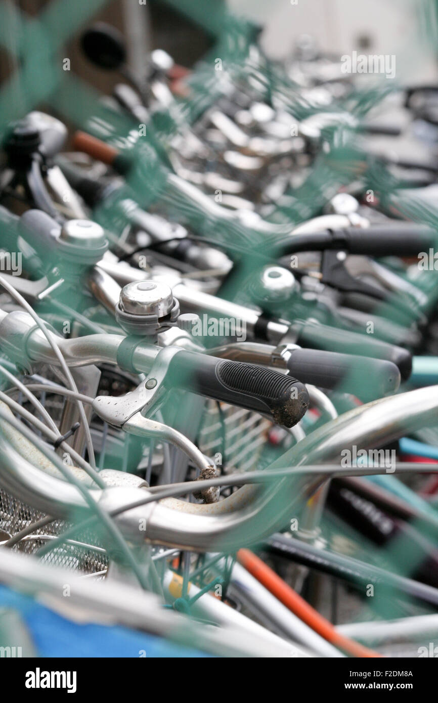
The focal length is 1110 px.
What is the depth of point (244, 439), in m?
1.392
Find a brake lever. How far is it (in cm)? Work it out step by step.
Location: (149, 403)
Endpoints: (131, 391), (206, 474)
Size in the image = √((206 - 131)² + (474 - 391)²) = 112 px
True size ≈ 9.1 cm
Depth = focal length × true size / size in the image = 1110 × 9.1 / 112 = 90.2 cm
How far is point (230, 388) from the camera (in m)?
0.877
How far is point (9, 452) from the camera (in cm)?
88.5
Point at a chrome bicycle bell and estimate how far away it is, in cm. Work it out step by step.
Location: (147, 308)
Endpoints: (115, 312), (178, 304)
Size in the image = √((178 - 115)² + (312 - 304)²) = 64 px
True size ≈ 5.5 cm
Depth = focal length × true size / size in the image = 1110 × 5.5 / 64 = 95.4 cm
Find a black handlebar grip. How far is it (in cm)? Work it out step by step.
Location: (241, 386)
Endpoints: (170, 365), (308, 405)
Size in the image = √((308 - 170)² + (405 - 365)²) = 144 px
True size ≈ 11.3 cm
Depth = focal length × true size / size in the image = 1110 × 11.3 / 144 = 87.1 cm
